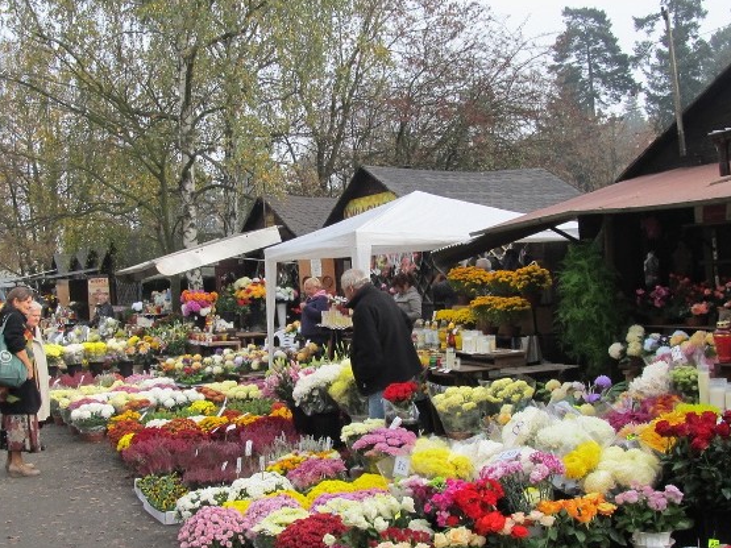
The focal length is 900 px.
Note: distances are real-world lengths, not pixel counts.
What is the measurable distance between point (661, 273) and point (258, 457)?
15.7 ft

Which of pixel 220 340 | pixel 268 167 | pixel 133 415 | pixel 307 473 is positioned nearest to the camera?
pixel 307 473

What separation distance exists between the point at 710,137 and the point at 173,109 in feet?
58.7

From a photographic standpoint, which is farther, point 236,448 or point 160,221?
point 160,221

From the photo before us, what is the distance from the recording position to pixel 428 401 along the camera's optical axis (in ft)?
28.2

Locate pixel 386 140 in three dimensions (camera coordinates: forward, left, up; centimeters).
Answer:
(3364, -76, 491)

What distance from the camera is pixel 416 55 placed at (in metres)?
33.0

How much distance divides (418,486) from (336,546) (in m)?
0.67

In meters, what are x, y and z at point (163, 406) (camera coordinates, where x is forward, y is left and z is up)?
(12.58, 2.84, -1.87)

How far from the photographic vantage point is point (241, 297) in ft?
64.3

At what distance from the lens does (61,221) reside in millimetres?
28455

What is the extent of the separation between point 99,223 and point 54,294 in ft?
29.8

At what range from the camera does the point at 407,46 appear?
33.2 m

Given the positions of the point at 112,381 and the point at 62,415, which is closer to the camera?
the point at 62,415

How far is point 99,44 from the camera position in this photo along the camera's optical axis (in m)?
22.4

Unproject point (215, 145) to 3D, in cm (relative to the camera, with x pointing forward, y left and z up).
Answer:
(2372, 394, 336)

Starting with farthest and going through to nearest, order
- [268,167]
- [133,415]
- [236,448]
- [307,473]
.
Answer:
1. [268,167]
2. [133,415]
3. [236,448]
4. [307,473]

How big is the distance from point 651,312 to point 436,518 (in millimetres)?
5880

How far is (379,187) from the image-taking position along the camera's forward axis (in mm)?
20412

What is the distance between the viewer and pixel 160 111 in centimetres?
2277

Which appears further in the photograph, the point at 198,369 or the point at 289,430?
the point at 198,369

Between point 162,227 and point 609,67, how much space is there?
38190mm

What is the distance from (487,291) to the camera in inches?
428
